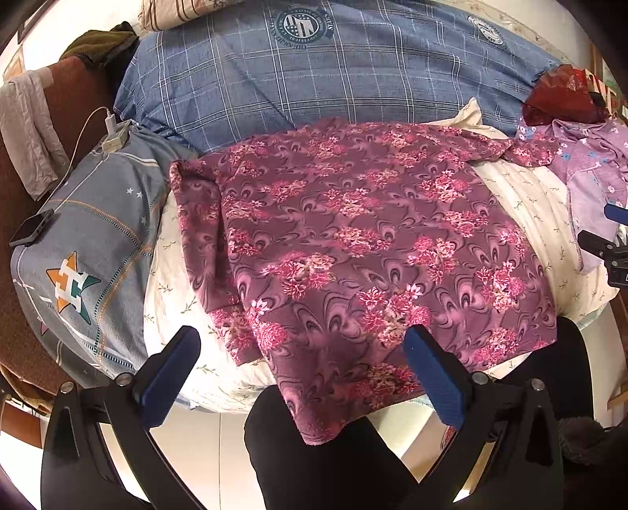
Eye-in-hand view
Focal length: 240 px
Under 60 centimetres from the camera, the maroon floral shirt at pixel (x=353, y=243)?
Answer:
Yes
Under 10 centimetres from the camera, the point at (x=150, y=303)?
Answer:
No
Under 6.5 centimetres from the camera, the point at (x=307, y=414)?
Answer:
No
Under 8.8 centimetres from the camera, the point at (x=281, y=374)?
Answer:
No
